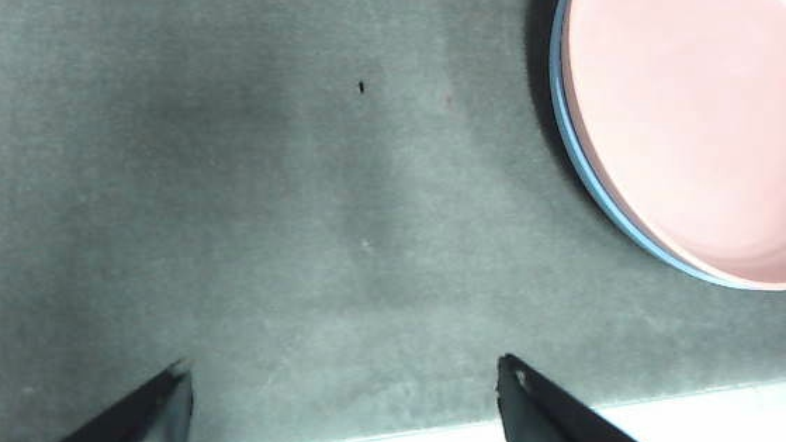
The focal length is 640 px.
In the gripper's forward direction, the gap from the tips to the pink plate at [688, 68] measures 23.3 cm.
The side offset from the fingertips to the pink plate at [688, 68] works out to 17.5 cm to the right.
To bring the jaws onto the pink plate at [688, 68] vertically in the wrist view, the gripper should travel 3.1 cm up.
